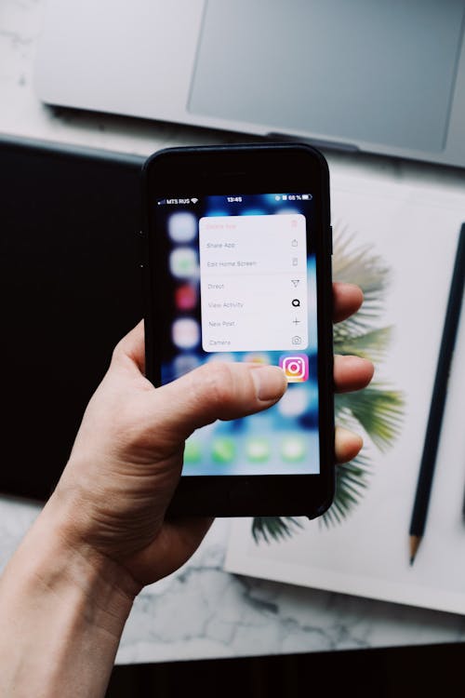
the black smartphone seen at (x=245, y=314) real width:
7.0 centimeters
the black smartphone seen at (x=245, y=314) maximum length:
14.0 centimeters
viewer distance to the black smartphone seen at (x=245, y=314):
35.5 centimeters
